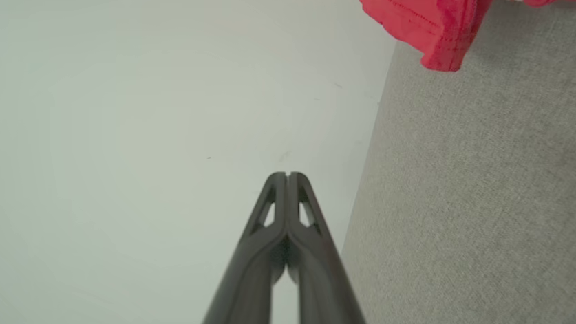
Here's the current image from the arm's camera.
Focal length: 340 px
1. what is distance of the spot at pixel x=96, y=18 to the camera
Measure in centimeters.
48.4 cm
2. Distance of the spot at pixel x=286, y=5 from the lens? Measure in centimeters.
48.0 cm
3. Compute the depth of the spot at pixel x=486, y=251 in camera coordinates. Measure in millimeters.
200 mm
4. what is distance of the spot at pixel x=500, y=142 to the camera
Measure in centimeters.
19.6 cm
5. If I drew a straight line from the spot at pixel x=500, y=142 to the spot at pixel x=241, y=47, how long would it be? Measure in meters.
0.394 m
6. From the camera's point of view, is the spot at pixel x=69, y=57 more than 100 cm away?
no
